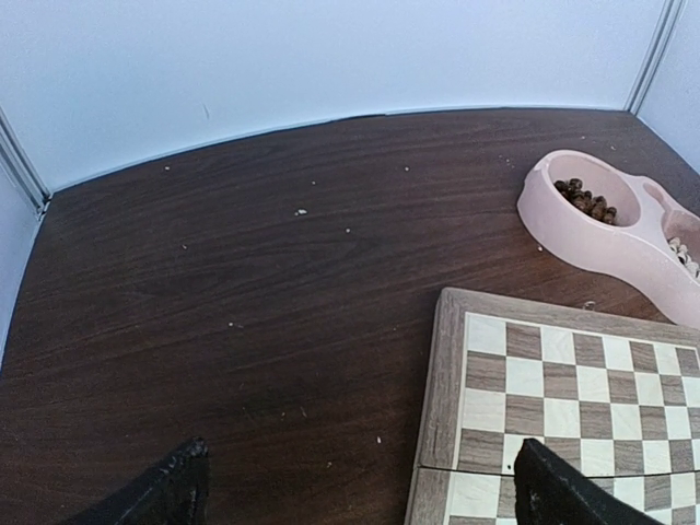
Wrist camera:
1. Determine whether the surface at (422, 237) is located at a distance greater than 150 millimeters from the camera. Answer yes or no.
yes
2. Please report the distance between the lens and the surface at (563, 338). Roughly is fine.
Depth: 263 millimeters.
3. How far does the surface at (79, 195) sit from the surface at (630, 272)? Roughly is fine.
Around 693 millimeters, point to point.
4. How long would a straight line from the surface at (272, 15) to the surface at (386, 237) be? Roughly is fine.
Around 320 millimeters.
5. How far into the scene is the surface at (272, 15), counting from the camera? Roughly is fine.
Looks like 377 millimeters.
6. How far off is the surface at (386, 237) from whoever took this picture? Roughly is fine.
The depth is 355 millimeters.
